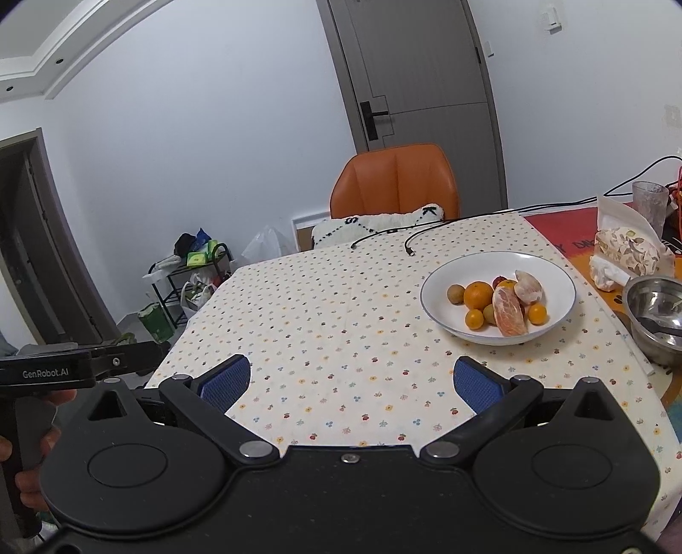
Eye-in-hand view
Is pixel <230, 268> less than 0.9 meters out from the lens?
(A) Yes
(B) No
(B)
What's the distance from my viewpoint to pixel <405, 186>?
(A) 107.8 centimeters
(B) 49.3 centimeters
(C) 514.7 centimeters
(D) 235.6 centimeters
(A)
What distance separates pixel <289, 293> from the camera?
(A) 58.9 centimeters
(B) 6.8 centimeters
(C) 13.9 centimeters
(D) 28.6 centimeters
(A)
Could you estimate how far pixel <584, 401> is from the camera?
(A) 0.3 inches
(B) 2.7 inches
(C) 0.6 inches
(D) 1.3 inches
(B)
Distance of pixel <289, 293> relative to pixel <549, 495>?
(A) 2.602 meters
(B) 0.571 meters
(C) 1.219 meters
(B)
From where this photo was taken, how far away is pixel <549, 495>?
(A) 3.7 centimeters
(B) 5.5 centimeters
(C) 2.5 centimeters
(A)
